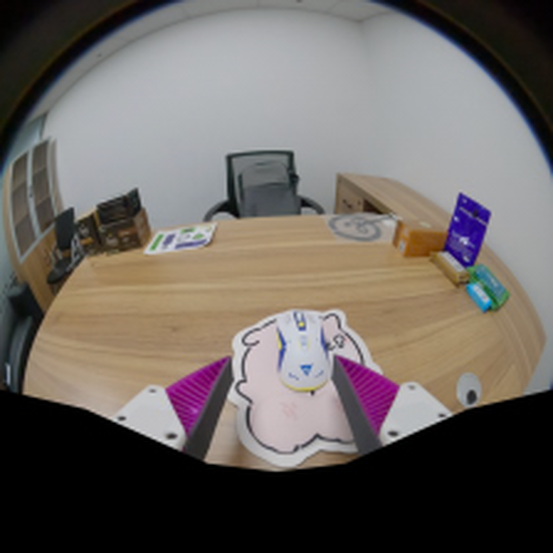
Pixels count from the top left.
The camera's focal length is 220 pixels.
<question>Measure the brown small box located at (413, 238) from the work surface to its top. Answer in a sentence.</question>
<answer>It stands 3.0 inches high.</answer>
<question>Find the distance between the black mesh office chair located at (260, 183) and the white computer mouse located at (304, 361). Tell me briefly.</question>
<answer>About 43.4 inches.</answer>
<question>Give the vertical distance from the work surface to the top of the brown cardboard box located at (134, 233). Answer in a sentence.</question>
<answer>Its top is 3.1 inches up.</answer>
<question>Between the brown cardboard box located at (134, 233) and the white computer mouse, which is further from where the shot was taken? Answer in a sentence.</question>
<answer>The brown cardboard box is farther.</answer>
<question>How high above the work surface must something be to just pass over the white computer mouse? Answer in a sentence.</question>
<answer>Its top is 1.7 inches up.</answer>
